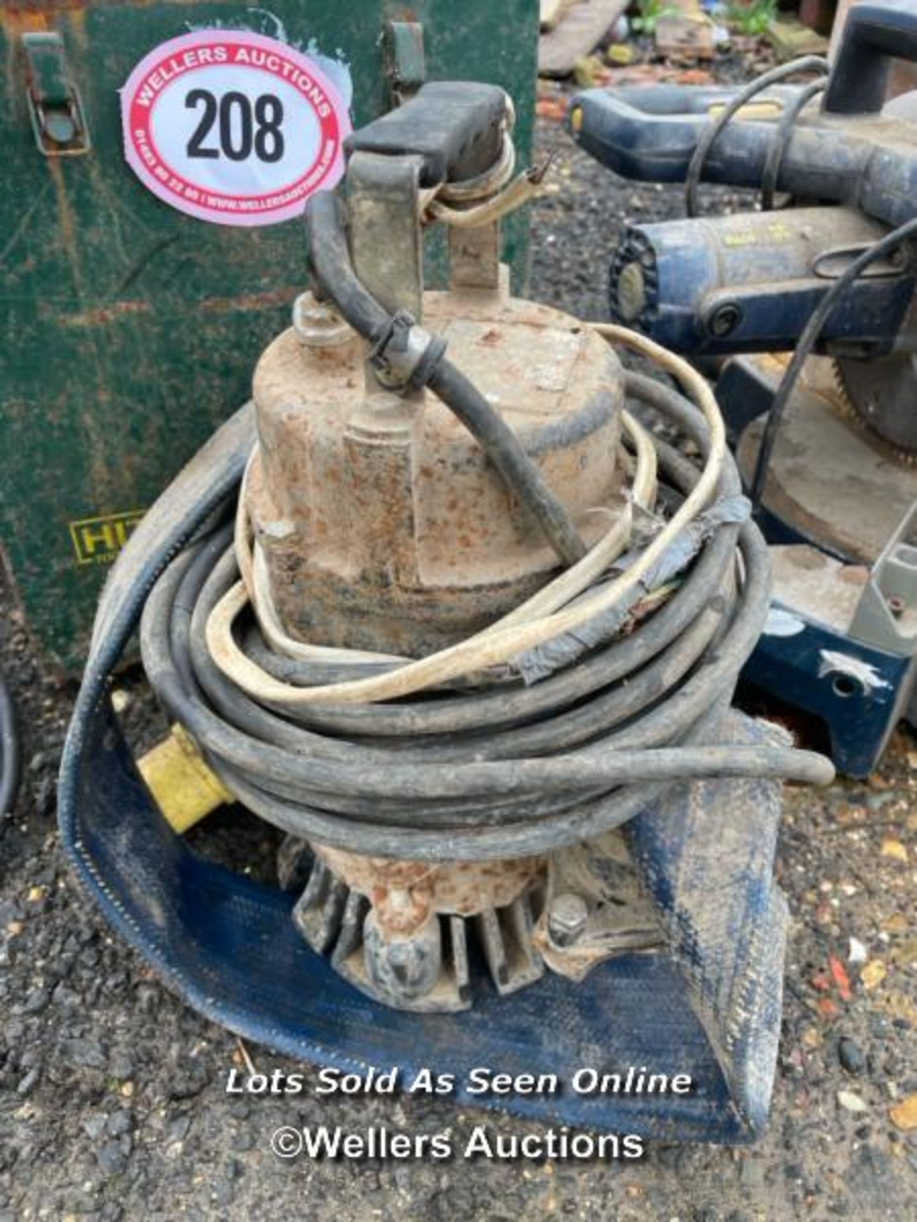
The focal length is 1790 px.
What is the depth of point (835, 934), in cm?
119.2
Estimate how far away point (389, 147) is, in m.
0.816
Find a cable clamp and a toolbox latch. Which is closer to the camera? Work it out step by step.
Cable clamp: pixel (406, 354), depth ≈ 81.0 cm
Toolbox latch: pixel (53, 98), depth ≈ 105.8 cm
Comparison: 81.0 < 105.8
Answer: cable clamp
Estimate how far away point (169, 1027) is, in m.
1.127
